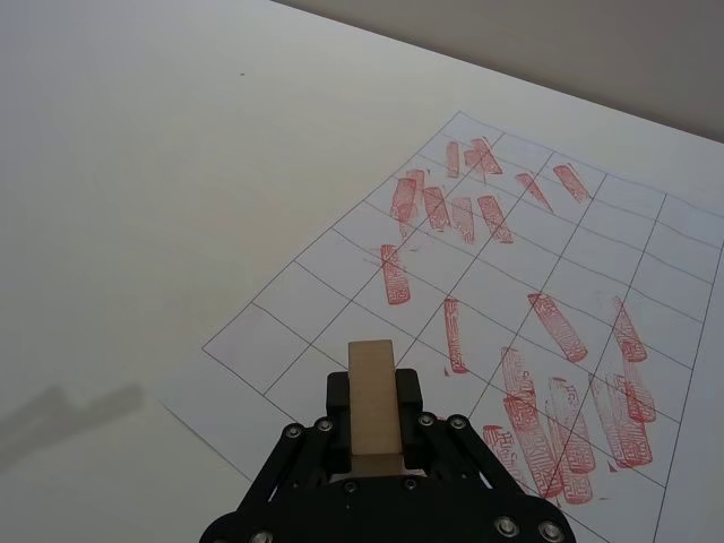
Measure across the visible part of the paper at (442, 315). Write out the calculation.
Physical span ≈ 20.6 cm
Edge pixels: (277, 276), (690, 375)
Span in the image = √((690 - 277)² + (375 - 276)²) = 425 px
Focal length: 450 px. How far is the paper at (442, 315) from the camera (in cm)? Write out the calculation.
Distance from the camera = focal length × physical span / span in the image = 450 × 20.6 / 425 = 21.8 cm
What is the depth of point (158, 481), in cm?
17.0
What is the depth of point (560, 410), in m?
0.20
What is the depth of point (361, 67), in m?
0.36
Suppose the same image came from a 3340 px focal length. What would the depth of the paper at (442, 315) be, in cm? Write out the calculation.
Distance from the camera = focal length × physical span / span in the image = 3340 × 20.6 / 425 = 161.9 cm
